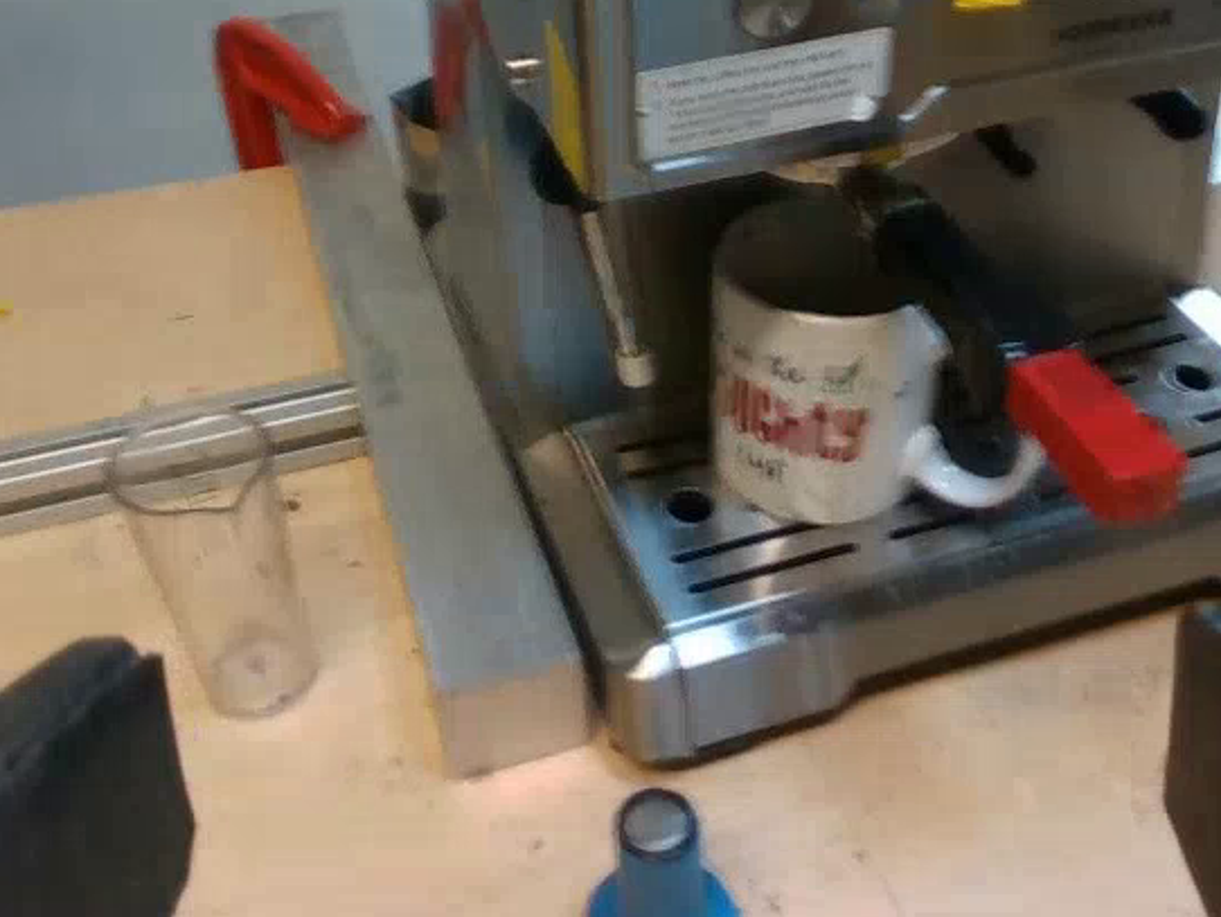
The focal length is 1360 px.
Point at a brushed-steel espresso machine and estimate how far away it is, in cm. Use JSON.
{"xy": [674, 19], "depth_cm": 33.1}
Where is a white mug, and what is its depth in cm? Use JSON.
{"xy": [823, 435], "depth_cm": 47.2}
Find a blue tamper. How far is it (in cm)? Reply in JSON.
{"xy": [658, 882], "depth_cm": 39.1}
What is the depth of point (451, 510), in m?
0.51
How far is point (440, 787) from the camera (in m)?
0.48
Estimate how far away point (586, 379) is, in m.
0.54
